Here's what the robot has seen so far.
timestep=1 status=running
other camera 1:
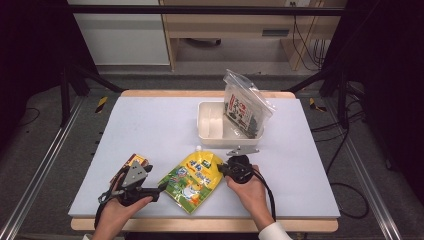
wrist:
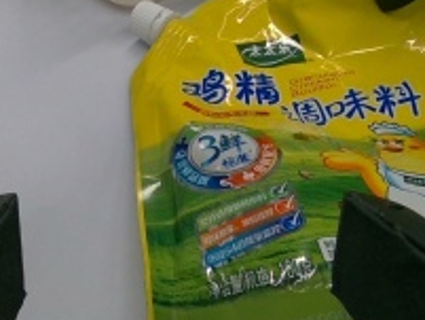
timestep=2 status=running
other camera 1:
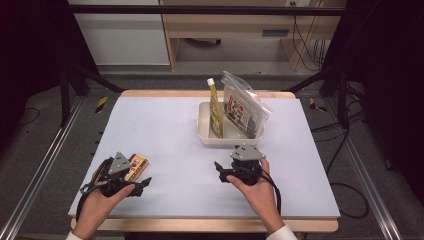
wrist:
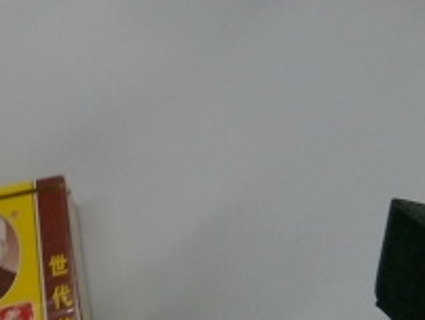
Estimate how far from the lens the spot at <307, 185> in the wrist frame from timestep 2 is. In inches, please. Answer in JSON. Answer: {"value_in": 7.5}
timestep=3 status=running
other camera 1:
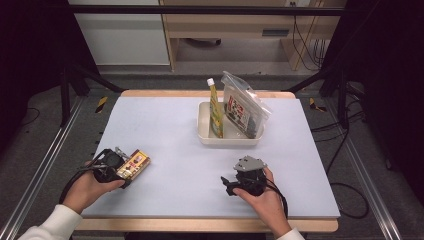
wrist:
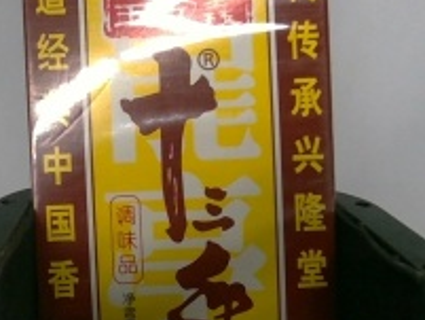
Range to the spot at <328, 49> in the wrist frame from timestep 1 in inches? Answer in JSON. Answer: {"value_in": 9.7}
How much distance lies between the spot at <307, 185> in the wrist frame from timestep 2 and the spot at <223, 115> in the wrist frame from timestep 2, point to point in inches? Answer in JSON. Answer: {"value_in": 1.9}
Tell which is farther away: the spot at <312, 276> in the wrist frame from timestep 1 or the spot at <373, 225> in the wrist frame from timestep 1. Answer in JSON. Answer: {"value": "spot at <312, 276> in the wrist frame from timestep 1"}
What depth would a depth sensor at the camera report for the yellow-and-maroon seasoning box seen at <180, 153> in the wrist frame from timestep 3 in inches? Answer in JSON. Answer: {"value_in": 3.2}
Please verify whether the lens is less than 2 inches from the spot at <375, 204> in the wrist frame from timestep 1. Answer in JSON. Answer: {"value": false}
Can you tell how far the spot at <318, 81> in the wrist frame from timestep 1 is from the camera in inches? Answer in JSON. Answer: {"value_in": 9.1}
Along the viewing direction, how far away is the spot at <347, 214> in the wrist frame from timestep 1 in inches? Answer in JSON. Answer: {"value_in": 3.9}
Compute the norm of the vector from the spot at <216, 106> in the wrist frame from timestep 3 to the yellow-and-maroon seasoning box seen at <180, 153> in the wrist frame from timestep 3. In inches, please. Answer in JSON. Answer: {"value_in": 0.4}
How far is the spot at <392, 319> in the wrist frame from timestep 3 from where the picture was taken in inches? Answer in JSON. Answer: {"value_in": 2.8}
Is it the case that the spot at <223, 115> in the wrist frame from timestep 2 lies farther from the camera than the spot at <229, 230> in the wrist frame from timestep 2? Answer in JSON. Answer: {"value": true}
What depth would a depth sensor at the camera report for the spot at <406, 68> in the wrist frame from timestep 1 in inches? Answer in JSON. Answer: {"value_in": 9.5}
